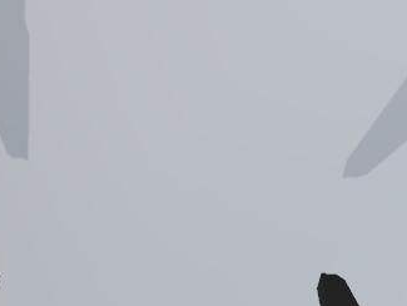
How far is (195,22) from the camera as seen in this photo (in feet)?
0.25

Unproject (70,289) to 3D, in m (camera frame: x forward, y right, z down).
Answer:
(0.130, -0.037, 0.038)

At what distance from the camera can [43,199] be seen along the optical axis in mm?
106

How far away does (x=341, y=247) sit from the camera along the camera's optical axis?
0.367 feet

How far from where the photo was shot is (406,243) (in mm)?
110

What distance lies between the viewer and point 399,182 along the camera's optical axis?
97 millimetres

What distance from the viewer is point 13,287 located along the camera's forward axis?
131 mm

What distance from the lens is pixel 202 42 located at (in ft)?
0.26

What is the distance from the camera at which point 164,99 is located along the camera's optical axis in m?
0.09

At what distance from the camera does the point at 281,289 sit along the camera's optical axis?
0.409 feet
